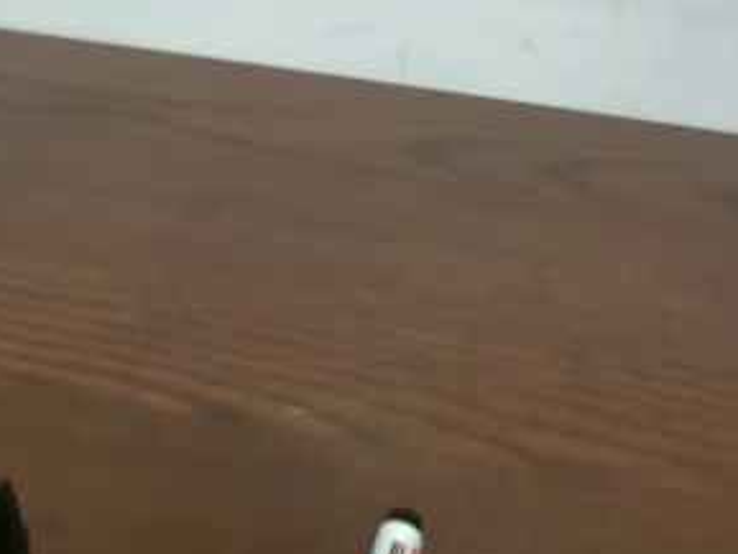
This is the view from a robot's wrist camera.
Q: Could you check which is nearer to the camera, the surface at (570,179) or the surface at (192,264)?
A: the surface at (192,264)
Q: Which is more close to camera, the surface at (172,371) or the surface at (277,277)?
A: the surface at (172,371)
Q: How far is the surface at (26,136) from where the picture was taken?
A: roughly 20.0 in
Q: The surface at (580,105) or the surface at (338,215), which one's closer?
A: the surface at (338,215)
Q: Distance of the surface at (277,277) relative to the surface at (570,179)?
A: roughly 8.4 in
